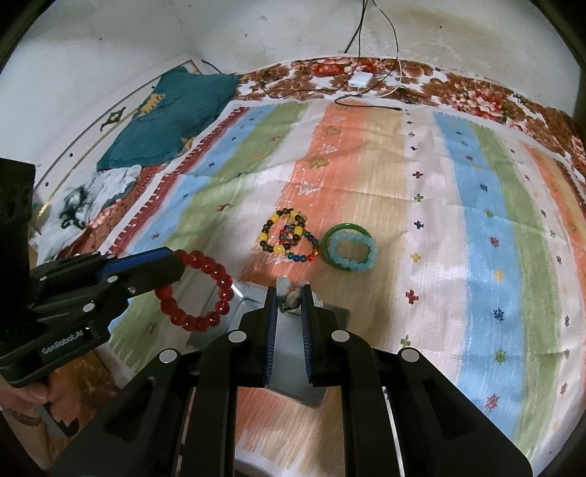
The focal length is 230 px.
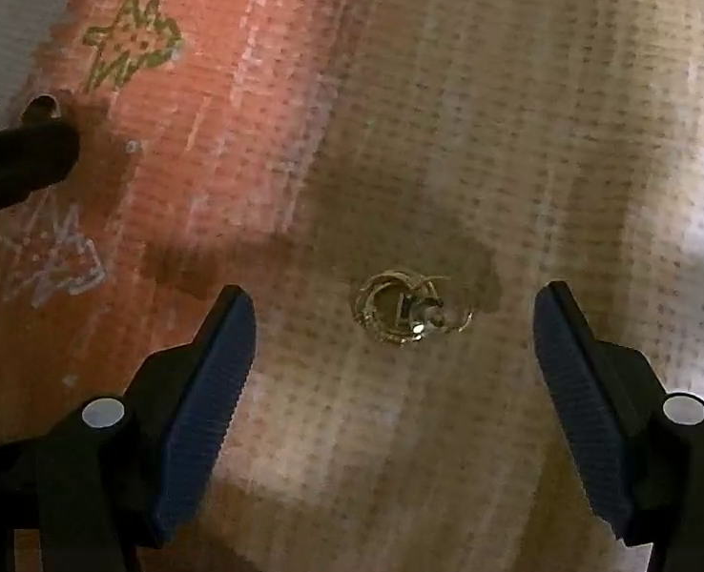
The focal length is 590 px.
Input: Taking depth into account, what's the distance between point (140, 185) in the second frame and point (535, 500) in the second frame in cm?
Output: The distance is about 12.9 centimeters.
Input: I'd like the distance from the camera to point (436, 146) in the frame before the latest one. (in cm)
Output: Its depth is about 39.0 centimeters.
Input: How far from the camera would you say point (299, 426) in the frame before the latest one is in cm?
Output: Looks like 17.3 centimeters.
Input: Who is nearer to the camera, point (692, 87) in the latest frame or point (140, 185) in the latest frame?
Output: Point (692, 87) in the latest frame.
